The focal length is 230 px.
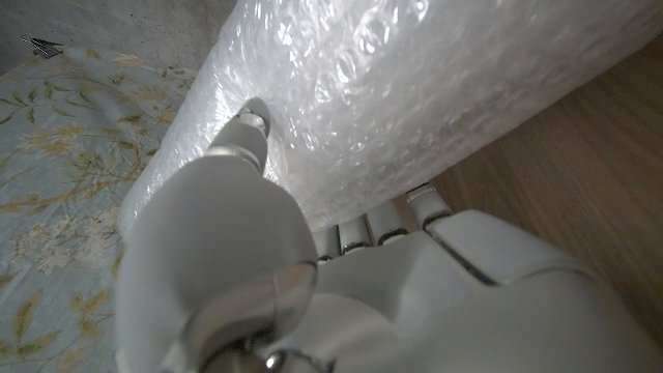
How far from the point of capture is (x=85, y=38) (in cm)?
82.7

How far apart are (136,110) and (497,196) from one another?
77.6 cm

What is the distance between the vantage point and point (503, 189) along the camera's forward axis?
7.74 inches

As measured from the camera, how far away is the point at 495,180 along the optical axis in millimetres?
205

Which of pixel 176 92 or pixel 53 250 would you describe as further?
pixel 176 92

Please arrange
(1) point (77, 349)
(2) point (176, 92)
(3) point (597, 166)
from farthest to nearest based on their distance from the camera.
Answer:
(2) point (176, 92) > (1) point (77, 349) > (3) point (597, 166)

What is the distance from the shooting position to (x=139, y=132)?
544 millimetres

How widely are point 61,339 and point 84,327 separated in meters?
0.020

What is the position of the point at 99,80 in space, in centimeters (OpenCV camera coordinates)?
(-62.4, -28.4, 63.5)

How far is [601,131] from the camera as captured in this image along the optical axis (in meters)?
0.144

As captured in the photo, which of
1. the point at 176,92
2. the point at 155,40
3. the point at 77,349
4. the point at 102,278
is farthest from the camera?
the point at 155,40

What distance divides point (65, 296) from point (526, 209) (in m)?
0.540

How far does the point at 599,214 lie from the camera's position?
0.138 m

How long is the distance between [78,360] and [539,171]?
51.8cm

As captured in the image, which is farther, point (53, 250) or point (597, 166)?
point (53, 250)

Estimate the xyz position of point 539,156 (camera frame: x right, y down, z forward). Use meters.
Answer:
(0.160, -0.025, 0.174)

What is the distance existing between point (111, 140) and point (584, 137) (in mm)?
732

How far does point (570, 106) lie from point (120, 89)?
899 millimetres

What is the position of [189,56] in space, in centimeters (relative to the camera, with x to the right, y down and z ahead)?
(-50.3, -45.8, 84.3)

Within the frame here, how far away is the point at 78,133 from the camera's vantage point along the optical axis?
48.6 centimetres

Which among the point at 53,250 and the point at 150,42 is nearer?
the point at 53,250

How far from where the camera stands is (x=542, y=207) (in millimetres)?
166

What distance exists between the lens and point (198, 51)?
83.0 cm
